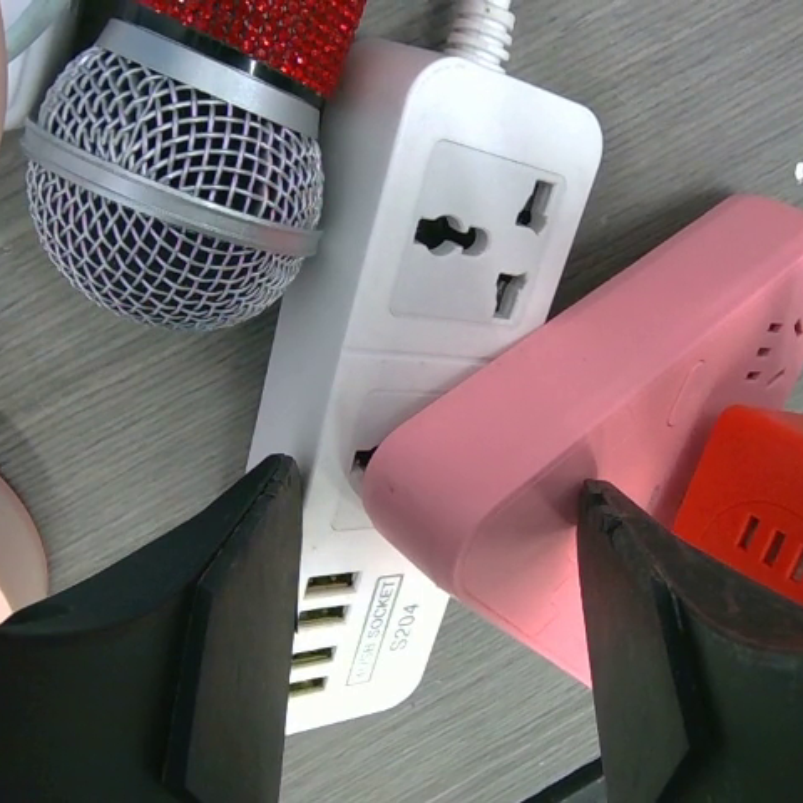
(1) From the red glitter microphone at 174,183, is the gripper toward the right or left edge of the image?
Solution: Right
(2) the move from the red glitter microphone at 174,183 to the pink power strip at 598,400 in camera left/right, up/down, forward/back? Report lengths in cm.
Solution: 6.8 cm to the right / 3.2 cm down / 3.3 cm forward
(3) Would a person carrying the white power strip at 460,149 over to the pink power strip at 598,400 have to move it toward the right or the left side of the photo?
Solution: Right
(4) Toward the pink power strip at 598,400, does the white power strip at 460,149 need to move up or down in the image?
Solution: Down
